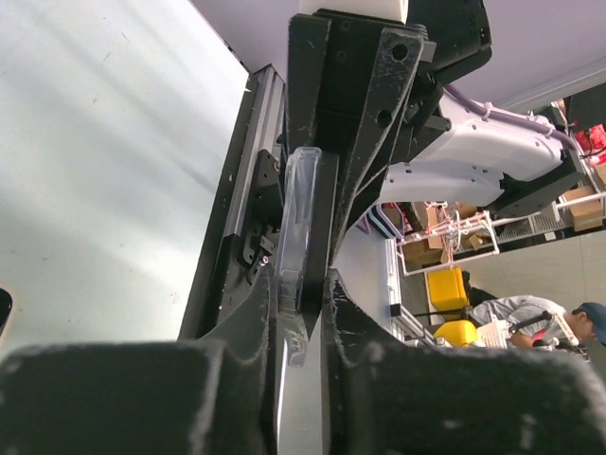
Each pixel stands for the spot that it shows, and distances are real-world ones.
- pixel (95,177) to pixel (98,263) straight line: 78mm
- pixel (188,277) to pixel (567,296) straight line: 4912mm
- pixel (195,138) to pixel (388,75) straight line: 326mm
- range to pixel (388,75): 187mm
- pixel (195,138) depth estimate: 457mm
